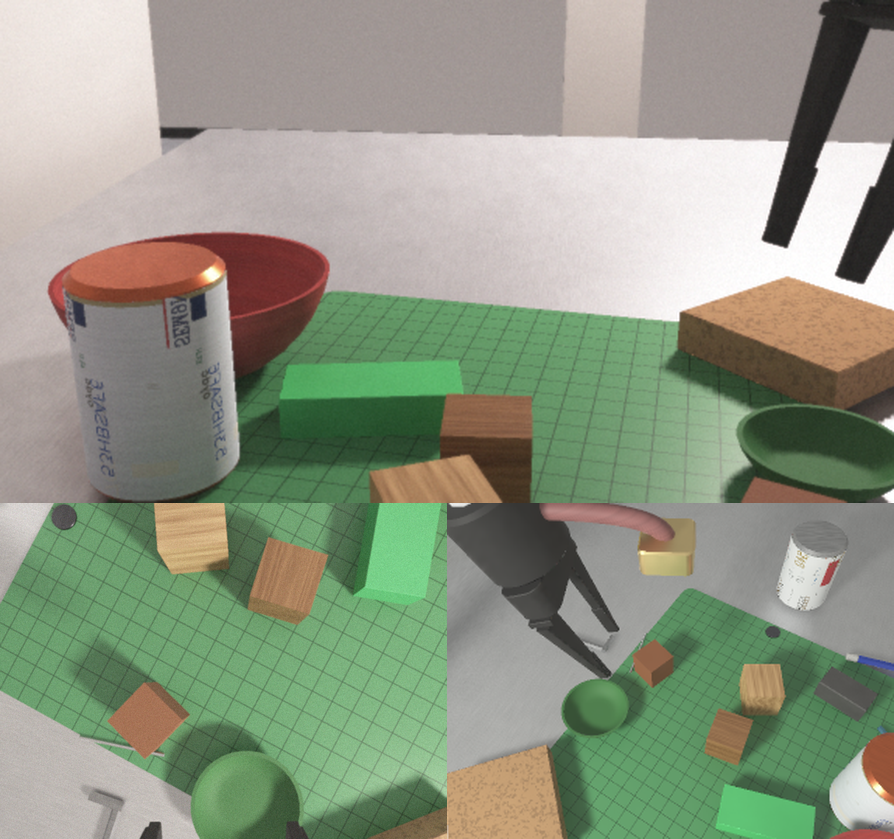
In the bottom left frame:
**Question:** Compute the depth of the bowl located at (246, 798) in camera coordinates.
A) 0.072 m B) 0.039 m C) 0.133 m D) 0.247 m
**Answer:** D

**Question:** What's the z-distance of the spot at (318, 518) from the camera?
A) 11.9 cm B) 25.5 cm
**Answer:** B

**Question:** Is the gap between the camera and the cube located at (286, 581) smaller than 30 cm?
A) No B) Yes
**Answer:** B

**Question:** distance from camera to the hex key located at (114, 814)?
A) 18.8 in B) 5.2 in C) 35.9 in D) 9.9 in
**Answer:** D

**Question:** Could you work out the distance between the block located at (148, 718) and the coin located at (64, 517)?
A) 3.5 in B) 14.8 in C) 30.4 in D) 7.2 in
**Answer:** D

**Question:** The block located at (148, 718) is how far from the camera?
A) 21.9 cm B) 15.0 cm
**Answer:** A

